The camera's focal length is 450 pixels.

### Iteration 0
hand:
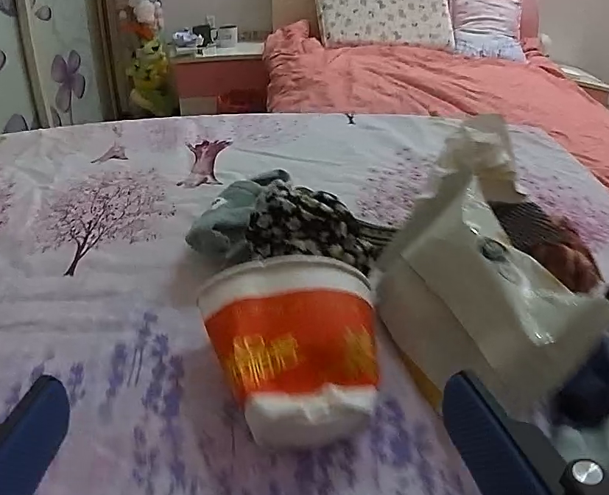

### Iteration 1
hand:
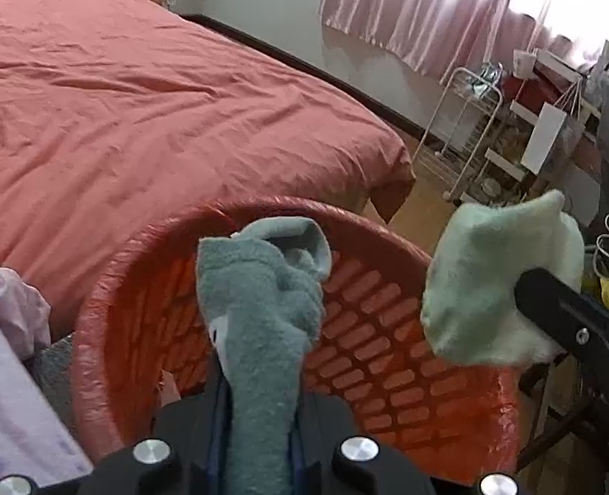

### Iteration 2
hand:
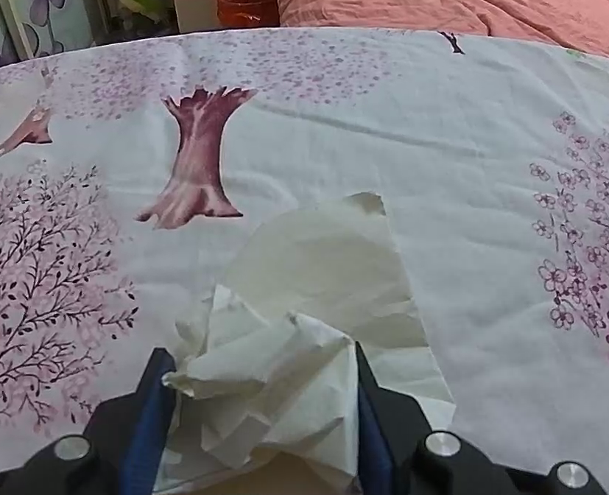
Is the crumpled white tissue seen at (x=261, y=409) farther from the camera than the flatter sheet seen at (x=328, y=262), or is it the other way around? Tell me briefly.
Probably the flatter sheet.
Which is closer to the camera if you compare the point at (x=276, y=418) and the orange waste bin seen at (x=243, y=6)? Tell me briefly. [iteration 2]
Going with the point at (x=276, y=418).
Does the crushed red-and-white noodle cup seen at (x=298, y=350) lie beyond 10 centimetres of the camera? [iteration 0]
Yes.
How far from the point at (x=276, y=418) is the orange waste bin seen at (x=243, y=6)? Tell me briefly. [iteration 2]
Roughly 167.3 centimetres.
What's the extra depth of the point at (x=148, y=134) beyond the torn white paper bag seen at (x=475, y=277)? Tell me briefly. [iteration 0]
25.8 centimetres farther.
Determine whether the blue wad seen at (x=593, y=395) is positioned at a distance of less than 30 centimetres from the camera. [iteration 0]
Yes.
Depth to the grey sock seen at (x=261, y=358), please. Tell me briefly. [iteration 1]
Approximately 9.8 centimetres.
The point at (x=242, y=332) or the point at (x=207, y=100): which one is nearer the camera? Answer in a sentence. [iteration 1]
The nearer one is the point at (x=242, y=332).
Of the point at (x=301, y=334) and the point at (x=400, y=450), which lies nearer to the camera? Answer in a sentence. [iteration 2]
The point at (x=400, y=450) is in front.
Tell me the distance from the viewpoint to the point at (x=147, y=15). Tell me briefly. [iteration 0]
Somewhere near 185.3 centimetres.
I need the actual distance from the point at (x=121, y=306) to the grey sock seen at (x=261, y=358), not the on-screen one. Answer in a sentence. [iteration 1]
I get 17.3 centimetres.
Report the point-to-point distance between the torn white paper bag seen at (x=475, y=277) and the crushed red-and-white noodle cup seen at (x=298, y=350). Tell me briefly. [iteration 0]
9.1 centimetres
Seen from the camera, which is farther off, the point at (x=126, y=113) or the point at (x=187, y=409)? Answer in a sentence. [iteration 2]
The point at (x=126, y=113) is further.
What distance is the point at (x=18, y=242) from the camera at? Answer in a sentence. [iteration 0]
The depth is 29.9 centimetres.
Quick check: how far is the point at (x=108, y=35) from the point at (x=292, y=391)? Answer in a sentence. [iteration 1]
I'd say 137.3 centimetres.
